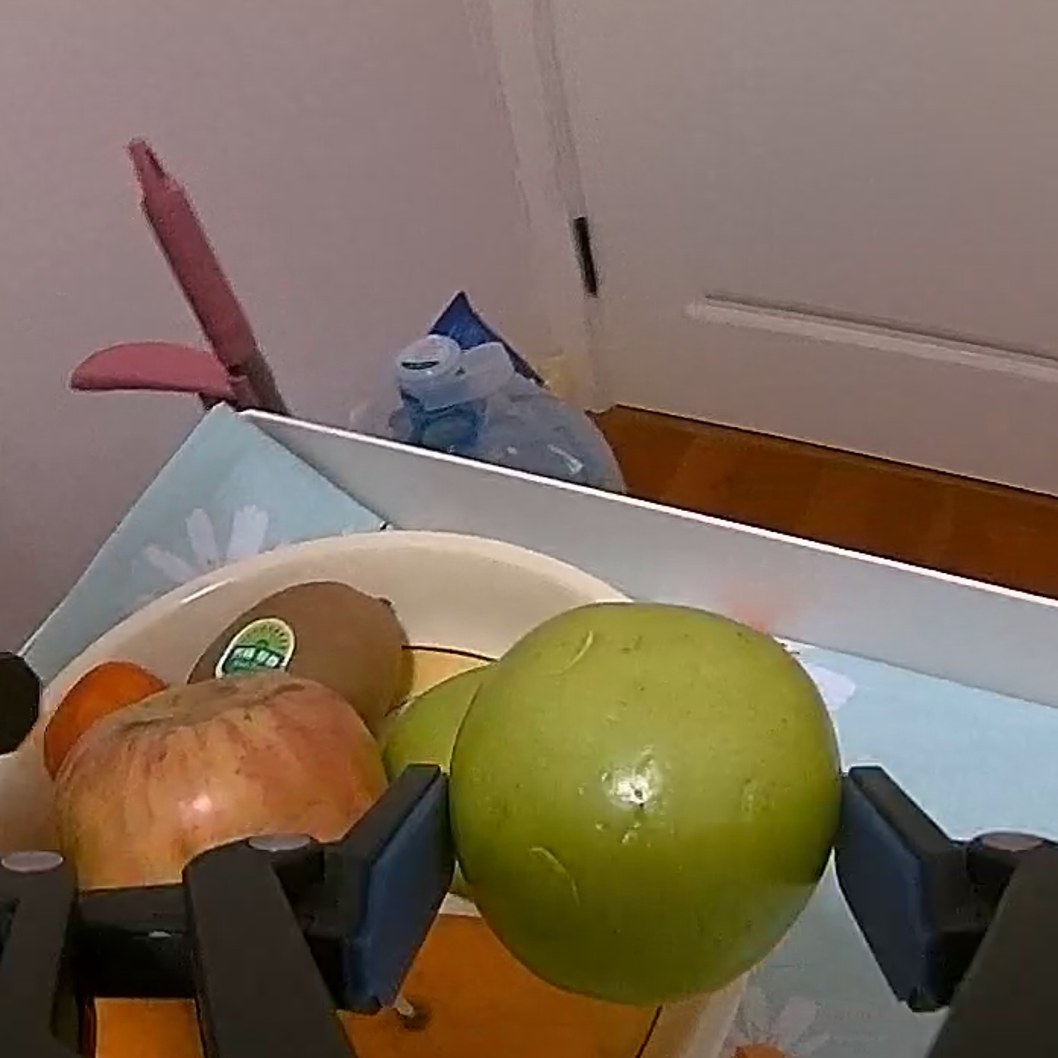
1. To make space for a caption beside the kiwi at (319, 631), away from the green apple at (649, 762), should the image be padded on the left or right edge?
A) right
B) left
B
2. Would it be wrong to say the kiwi is in the right half of the picture?
A) no
B) yes
B
3. In a horizontally flipped copy of this image, which side of the green apple would the green fruit at (421, 734) be on, left or right?
A) left
B) right
B
4. Suppose someone insists the green apple is not farther from the camera than the kiwi. Are they right or wrong?
A) right
B) wrong
A
5. Using a depth slice that isolates whichever of the green apple and the green fruit at (421, 734) is nearer, would the slice contain the green fruit at (421, 734)?
A) no
B) yes
A
